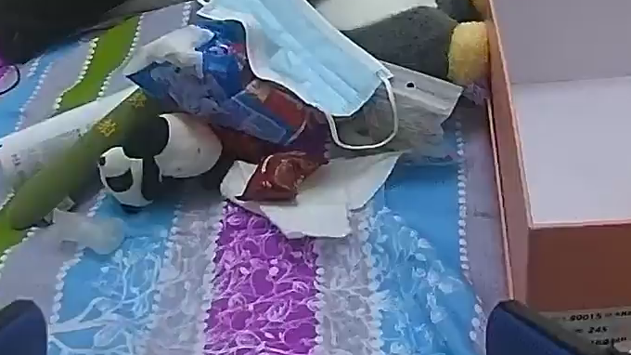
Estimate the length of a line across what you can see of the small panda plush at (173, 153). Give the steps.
Actual size ≈ 10.4 cm
Edge pixels: (100, 178), (218, 139)
Size in pixels = sqrt((218 - 100)^2 + (178 - 139)^2) = 124 px
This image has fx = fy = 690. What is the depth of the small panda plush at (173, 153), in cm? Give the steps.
Depth = focal length * actual size / size in pixels = 690 * 10.4 / 124 = 57.9 cm
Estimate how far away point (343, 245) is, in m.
0.481
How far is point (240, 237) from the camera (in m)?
0.514
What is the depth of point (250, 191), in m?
0.534
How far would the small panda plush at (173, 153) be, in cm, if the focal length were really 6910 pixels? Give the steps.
Depth = focal length * actual size / size in pixels = 6910 * 10.4 / 124 = 579.5 cm
